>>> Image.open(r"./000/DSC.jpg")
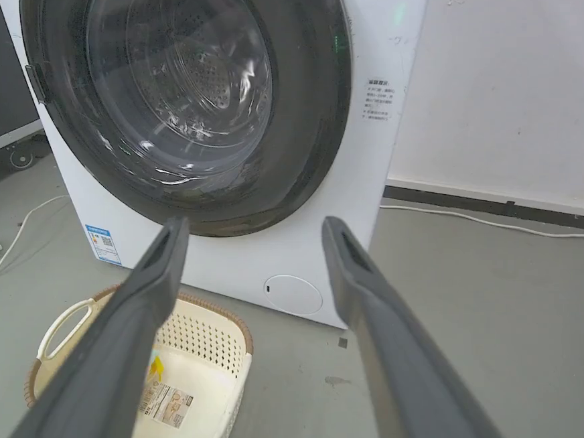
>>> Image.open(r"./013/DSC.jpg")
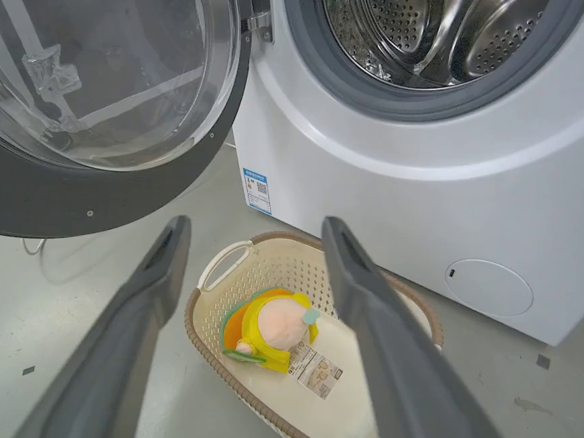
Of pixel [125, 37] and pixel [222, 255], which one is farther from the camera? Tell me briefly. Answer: Pixel [222, 255] sits farther back.
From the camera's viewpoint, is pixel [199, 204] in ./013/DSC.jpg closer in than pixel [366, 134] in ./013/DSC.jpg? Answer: No.
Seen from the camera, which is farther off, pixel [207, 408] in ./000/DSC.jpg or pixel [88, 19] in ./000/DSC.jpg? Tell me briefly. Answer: It would be pixel [207, 408] in ./000/DSC.jpg.
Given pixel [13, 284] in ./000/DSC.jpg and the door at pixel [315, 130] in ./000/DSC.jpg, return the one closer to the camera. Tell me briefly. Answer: I'd say the door at pixel [315, 130] in ./000/DSC.jpg.
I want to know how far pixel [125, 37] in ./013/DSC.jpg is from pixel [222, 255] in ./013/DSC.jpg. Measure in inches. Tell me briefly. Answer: My estimate is 12.4 inches.
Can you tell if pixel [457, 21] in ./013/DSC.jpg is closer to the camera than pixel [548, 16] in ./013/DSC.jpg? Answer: No.
